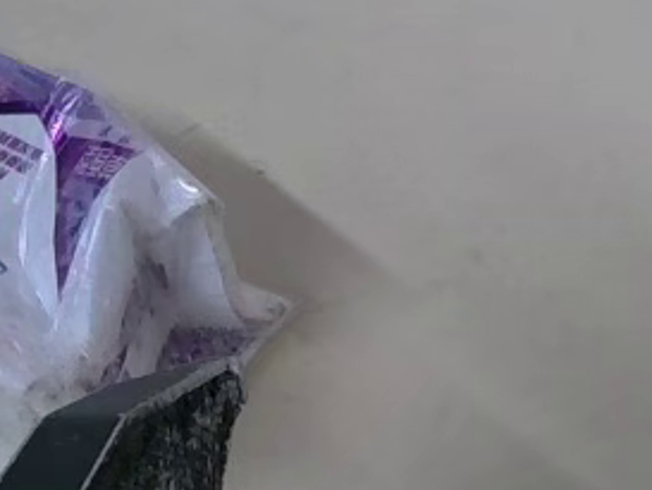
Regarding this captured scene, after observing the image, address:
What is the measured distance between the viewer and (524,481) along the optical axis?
0.526 ft

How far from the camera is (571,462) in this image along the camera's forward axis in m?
0.162

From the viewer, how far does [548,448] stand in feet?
0.541

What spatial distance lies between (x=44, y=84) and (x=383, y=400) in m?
0.085

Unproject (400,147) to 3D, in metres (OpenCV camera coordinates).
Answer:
(0.019, -0.024, 0.233)

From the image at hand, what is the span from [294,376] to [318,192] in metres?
0.054

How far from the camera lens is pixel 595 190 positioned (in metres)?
0.218

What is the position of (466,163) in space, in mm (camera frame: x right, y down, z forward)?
(34, -20, 227)

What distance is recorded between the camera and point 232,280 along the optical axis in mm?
173

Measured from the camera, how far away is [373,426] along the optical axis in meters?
0.171

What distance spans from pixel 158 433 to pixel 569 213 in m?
0.150

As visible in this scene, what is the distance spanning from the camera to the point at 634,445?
0.535 feet

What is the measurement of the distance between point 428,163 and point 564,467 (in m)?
0.091

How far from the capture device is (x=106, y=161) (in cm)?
16.5

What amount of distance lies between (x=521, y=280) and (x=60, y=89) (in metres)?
0.097

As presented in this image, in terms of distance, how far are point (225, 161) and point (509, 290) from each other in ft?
0.251

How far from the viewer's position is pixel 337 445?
169 millimetres

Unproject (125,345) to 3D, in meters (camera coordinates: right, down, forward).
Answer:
(-0.031, 0.016, 0.153)
